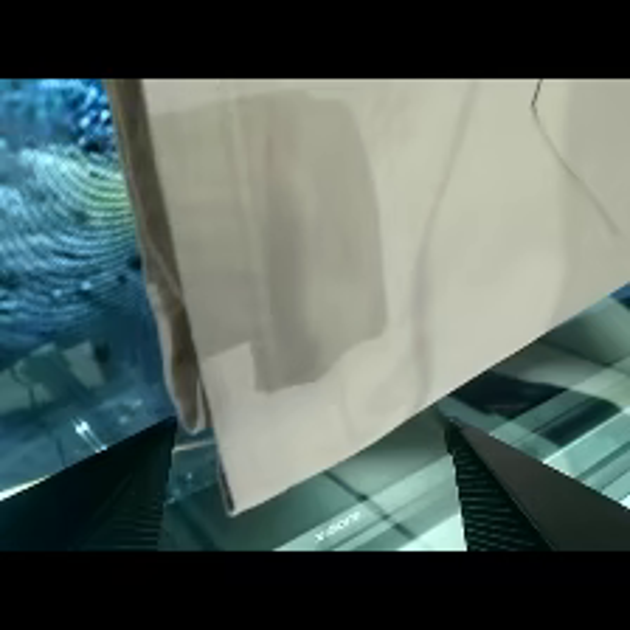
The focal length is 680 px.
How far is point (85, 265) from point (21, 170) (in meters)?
0.026

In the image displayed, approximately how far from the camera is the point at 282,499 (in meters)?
0.215

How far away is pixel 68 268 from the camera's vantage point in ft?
0.510

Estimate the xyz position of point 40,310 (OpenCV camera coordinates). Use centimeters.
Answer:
(-5.8, -0.3, 15.5)

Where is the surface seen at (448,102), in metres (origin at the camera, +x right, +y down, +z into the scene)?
(0.047, -0.068, 0.205)

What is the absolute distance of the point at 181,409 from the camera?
18.1 centimetres

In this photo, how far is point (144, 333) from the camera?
0.171 m

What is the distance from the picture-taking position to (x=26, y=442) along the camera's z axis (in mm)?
162

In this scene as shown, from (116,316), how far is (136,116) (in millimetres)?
48

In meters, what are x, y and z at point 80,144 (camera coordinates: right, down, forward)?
(-0.047, -0.040, 0.149)

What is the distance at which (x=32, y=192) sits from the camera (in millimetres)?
146

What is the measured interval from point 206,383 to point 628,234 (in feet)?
0.667

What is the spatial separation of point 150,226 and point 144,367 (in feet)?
0.121

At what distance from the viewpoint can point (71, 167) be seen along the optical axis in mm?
149

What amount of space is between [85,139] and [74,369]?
0.178ft

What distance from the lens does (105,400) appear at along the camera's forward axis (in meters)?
0.170

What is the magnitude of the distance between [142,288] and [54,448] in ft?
0.147

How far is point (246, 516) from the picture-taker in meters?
0.208
